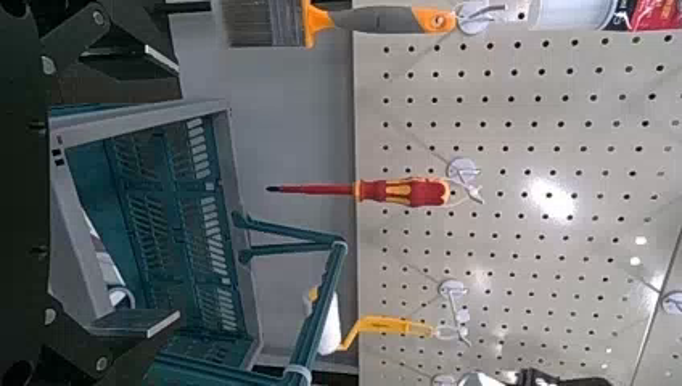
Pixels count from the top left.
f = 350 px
I'd like to know which is nearer the camera: the point at (275,324) or the point at (391,272). Answer: The point at (391,272) is nearer.
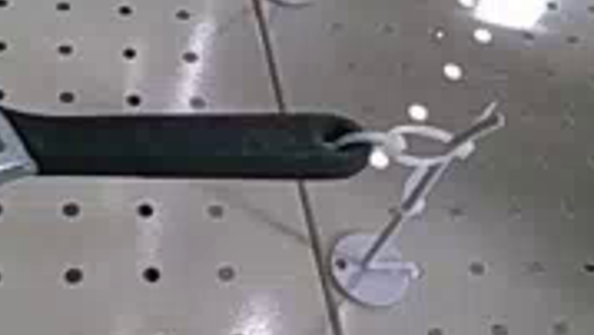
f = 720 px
I'd like to know which is nearer the camera: the point at (273,44) or the point at (293,250). Answer: The point at (293,250) is nearer.
